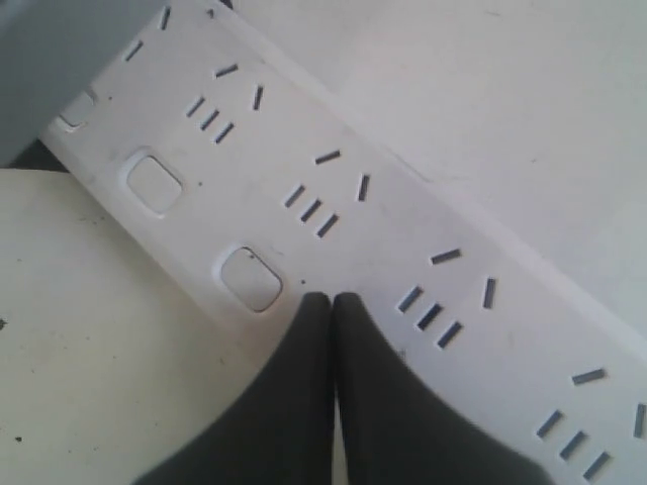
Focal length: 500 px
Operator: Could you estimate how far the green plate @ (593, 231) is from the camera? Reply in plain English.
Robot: I don't see any green plate in this image.
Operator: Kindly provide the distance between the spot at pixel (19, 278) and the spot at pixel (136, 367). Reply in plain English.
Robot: The distance of the spot at pixel (19, 278) from the spot at pixel (136, 367) is about 5.5 cm.
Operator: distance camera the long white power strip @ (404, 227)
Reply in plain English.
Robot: Seen from the camera, the long white power strip @ (404, 227) lies at a depth of 13.1 cm.
